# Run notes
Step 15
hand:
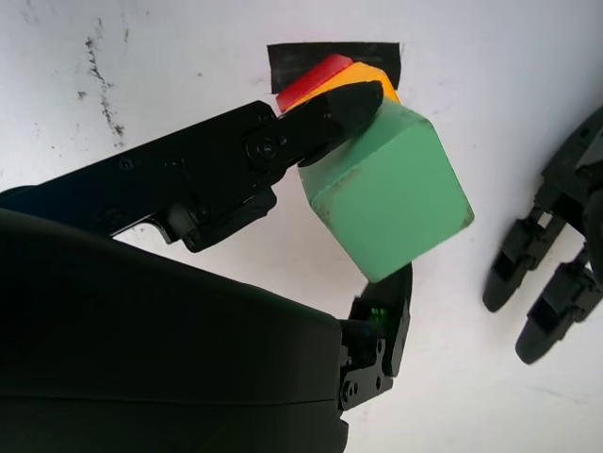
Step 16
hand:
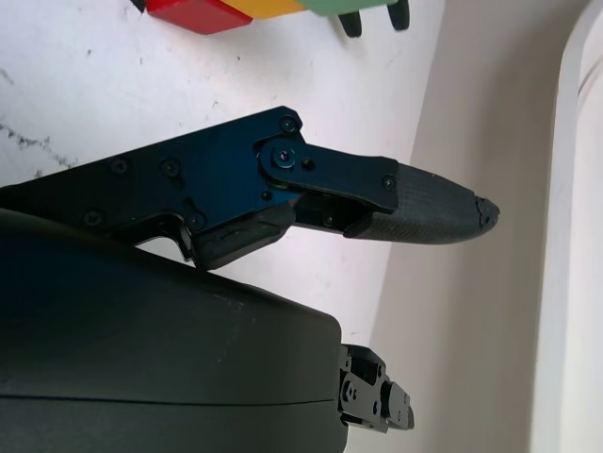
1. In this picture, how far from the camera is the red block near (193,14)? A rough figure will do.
Estimated at 24 cm.
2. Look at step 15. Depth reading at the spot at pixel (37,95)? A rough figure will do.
Approximately 23 cm.
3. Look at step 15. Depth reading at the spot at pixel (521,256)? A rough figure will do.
Maybe 32 cm.
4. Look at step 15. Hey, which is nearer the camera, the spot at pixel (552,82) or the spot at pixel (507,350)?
the spot at pixel (552,82)
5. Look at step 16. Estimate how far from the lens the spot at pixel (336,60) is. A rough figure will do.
I'd estimate 46 cm.
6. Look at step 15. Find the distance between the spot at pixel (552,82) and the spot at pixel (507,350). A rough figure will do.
Approximately 29 cm.
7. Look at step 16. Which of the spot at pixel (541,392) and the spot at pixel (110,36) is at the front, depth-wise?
That's the spot at pixel (110,36).
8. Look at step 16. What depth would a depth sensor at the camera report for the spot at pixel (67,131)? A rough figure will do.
The depth is 20 cm.
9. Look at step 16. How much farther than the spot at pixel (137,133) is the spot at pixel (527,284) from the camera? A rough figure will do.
The spot at pixel (527,284) is farther by 63 cm.
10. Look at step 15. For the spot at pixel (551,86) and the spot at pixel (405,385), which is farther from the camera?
The spot at pixel (405,385) sits farther back.
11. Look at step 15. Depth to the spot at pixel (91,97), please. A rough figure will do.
23 cm, roughly.
